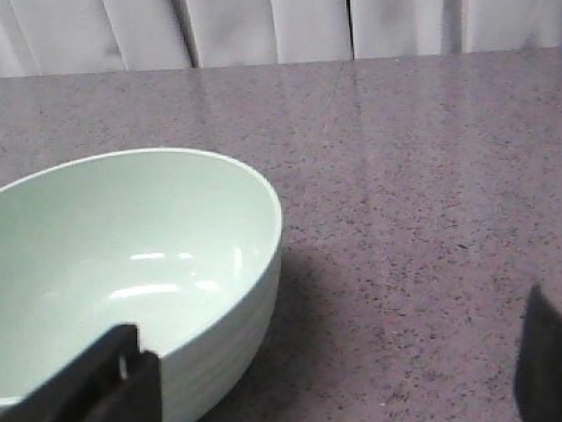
<question>Given the gripper's current pointing direction, how far ahead of the fingertips is the bowl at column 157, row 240?</question>
<answer>approx. 11.4 inches</answer>
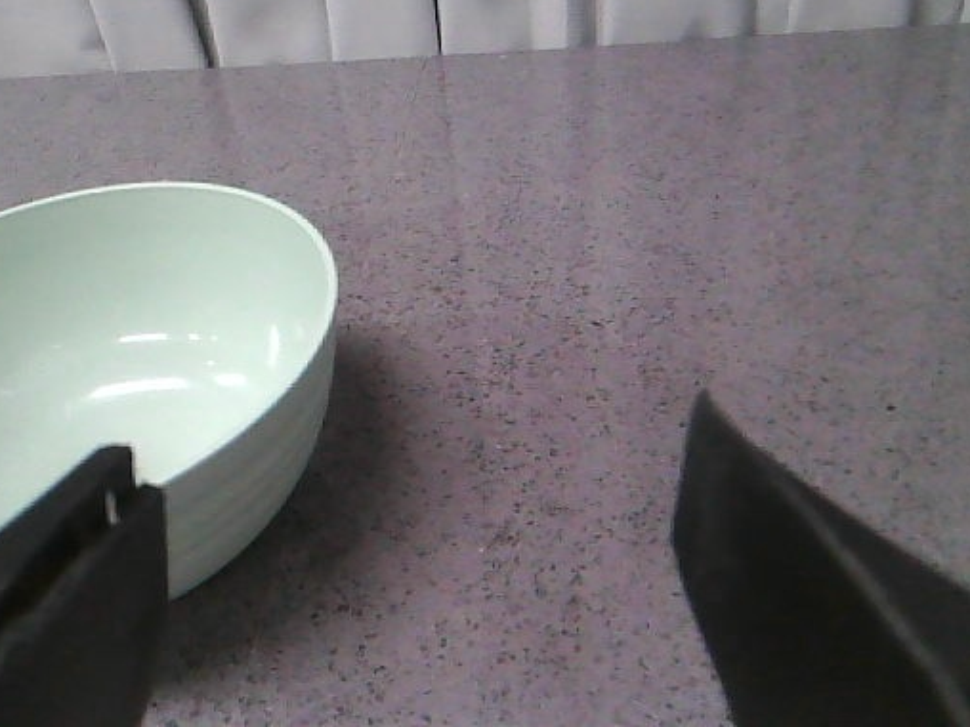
<question>Given the gripper's current pointing direction, how far ahead of the fingertips is the bowl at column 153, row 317?</question>
<answer>approx. 11.5 inches</answer>
